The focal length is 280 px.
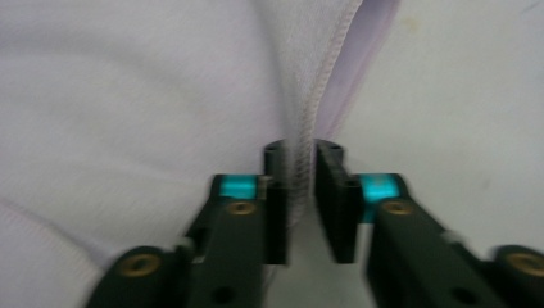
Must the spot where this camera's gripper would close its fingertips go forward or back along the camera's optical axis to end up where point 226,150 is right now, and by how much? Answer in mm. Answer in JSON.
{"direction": "forward", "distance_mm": 23}

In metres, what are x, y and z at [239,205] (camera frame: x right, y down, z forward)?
(-0.008, 0.013, 0.068)

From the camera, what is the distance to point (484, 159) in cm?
12.0

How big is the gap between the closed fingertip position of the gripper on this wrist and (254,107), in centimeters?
4.7

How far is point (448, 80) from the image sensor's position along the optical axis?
0.140 m

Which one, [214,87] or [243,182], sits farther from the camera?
[214,87]

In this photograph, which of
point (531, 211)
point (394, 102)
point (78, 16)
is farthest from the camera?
point (78, 16)

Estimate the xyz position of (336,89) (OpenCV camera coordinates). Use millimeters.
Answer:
(33, -33, 142)

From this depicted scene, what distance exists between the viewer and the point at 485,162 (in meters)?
0.120

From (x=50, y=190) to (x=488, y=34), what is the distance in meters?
0.244

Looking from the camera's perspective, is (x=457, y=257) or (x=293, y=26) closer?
(x=457, y=257)

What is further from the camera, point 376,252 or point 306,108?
point 306,108

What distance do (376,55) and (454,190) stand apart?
79 millimetres

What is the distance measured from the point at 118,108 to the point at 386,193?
0.151 m

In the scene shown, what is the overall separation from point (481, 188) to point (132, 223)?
0.156m

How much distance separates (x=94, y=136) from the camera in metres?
0.155

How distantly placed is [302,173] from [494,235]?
0.079 m

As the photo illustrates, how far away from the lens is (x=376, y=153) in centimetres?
13.3

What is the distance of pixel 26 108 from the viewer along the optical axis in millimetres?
172

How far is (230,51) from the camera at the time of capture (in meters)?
0.168

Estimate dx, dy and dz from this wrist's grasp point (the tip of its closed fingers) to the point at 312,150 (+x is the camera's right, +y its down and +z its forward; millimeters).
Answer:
(8, -8, 3)

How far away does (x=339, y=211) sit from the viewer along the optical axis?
0.075 meters

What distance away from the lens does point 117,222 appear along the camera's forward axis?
0.439ft

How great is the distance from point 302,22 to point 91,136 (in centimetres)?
13.2

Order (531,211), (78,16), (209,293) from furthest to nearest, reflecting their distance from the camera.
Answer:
1. (78,16)
2. (531,211)
3. (209,293)

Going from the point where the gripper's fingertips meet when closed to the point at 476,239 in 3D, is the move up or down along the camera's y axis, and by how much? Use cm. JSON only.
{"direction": "down", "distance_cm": 2.7}

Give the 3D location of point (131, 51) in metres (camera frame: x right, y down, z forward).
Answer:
(-0.087, -0.063, 0.173)
